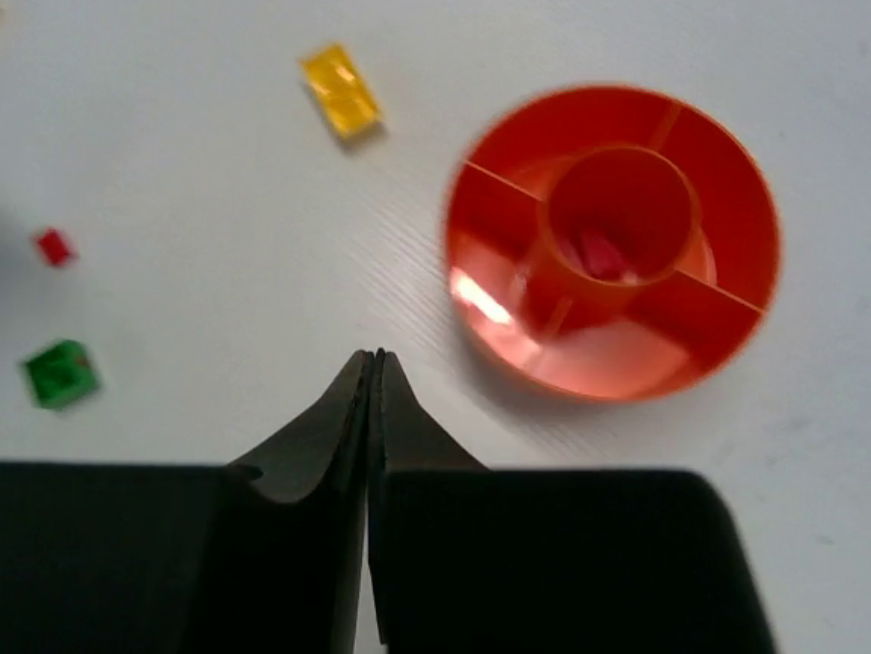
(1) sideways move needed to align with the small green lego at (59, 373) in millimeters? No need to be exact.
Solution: left 203
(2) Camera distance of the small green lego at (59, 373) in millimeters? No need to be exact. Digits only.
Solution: 359
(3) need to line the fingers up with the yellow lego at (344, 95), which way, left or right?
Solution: left
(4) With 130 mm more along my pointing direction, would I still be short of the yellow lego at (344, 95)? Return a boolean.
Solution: true
